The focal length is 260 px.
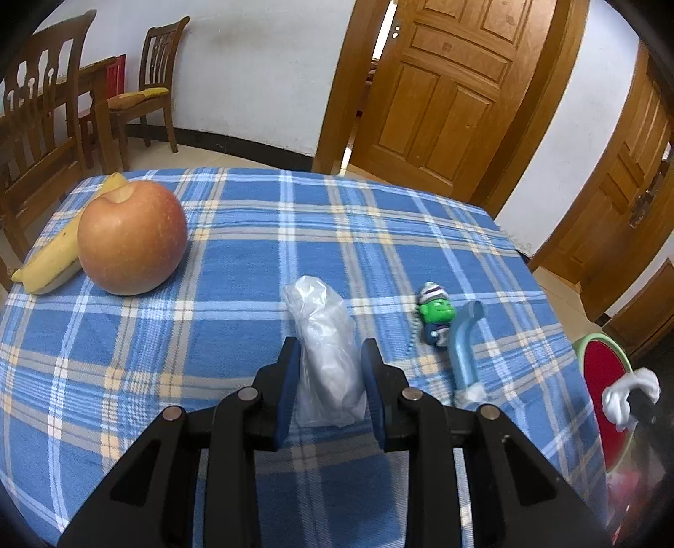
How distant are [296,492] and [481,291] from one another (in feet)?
0.693

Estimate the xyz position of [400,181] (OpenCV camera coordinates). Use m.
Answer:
(0.405, -0.588, 1.458)

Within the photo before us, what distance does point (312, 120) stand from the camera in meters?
1.098

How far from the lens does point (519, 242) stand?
1149 mm

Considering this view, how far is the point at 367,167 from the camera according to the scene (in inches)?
59.00

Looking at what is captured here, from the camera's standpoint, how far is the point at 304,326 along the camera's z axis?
11.3 cm

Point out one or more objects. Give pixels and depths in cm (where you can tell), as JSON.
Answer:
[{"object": "apple", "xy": [133, 236], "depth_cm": 10.0}, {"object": "blue curved tube", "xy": [464, 346], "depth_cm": 13.9}, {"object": "banana", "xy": [51, 261]}, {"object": "white cloth", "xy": [616, 403]}, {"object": "crumpled clear plastic bag", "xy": [320, 312]}, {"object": "blue checked tablecloth", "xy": [253, 261], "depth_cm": 16.9}]

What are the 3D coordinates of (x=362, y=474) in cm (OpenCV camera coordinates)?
(1.4, 9.5, 10.0)

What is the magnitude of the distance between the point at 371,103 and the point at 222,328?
1.538m

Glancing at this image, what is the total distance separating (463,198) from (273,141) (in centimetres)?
111.5

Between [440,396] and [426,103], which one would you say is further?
[426,103]

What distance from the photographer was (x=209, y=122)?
1.216m

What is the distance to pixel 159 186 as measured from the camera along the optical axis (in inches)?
4.60

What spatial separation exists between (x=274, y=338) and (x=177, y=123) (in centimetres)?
181.8

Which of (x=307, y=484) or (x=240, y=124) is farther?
(x=240, y=124)

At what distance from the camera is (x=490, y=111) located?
933mm

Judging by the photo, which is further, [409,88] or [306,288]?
[409,88]

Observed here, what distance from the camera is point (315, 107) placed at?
1039mm
